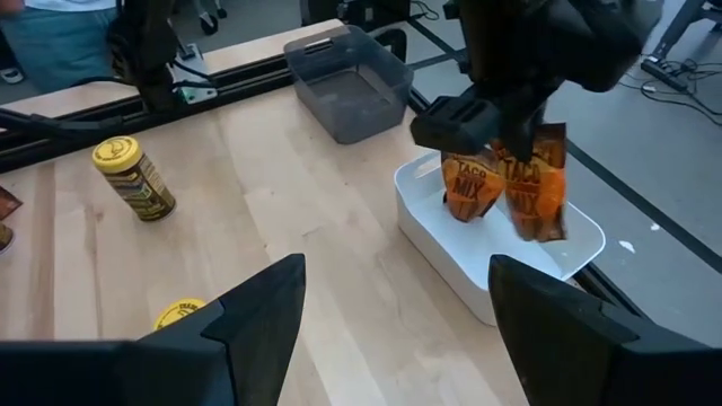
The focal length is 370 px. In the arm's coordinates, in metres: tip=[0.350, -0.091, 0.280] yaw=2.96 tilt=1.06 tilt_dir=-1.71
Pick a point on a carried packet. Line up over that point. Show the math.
Carried packet: pixel (535, 178)
Spot straight below the gripper: below the picture
Error right in the picture ≈ 0.129 m
Error up in the picture ≈ 0.164 m
Picture right, in the arm's axes = (cos(yaw), sin(yaw)) = (cos(2.96), sin(2.96)) = (-0.984, 0.181)
Picture up, in the arm's axes = (-sin(yaw), cos(yaw)) = (-0.181, -0.984)
Move = error right × picture right + error up × picture up = 0.129 × (-0.984, 0.181) + 0.164 × (-0.181, -0.984) = (-0.157, -0.138) m
Goal = tip + move = (0.350, -0.091) + (-0.157, -0.138) = (0.193, -0.229) m
Distance to move = √((-0.157)² + (-0.138)²) = 0.209 m
Lined up to begin with (within 0.02 m)? 0.209 ≥ 0.02, so no
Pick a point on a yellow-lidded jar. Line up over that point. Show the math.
Yellow-lidded jar: pixel (121, 161)
Spot straight below the gripper: below the picture
Error right in the picture ≈ -0.288 m
Error up in the picture ≈ 0.232 m
Picture right, in the arm's axes = (cos(yaw), sin(yaw)) = (cos(2.96), sin(2.96)) = (-0.984, 0.181)
Picture up, in the arm's axes = (-sin(yaw), cos(yaw)) = (-0.181, -0.984)
Move = error right × picture right + error up × picture up = -0.288 × (-0.984, 0.181) + 0.232 × (-0.181, -0.984) = (0.241, -0.280) m
Goal = tip + move = (0.350, -0.091) + (0.241, -0.280) = (0.591, -0.371) m
Distance to move = √(0.241² + (-0.280)²) = 0.369 m
Lined up to begin with (within 0.02 m)? 0.369 ≥ 0.02, so no
